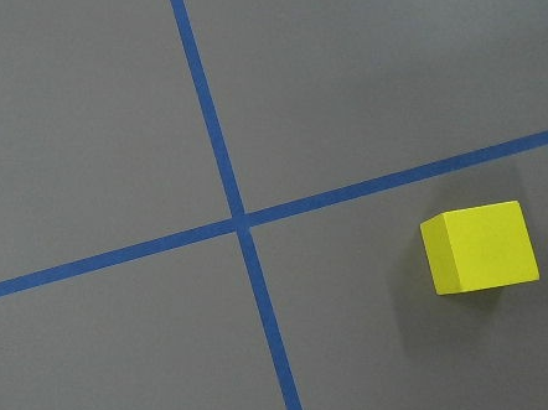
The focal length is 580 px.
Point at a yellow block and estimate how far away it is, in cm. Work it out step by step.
Position in the image: (477, 247)
Edge pixels: (428, 256), (528, 239)
Size in pixels = sqrt((528 - 428)^2 + (256 - 239)^2) = 101 px
Actual size: about 6.4 cm
Distance = focal length * actual size / size in pixels = 580 * 6.4 / 101 = 36.8 cm
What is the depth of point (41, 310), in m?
0.41
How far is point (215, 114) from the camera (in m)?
0.44
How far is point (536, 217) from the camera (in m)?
0.41
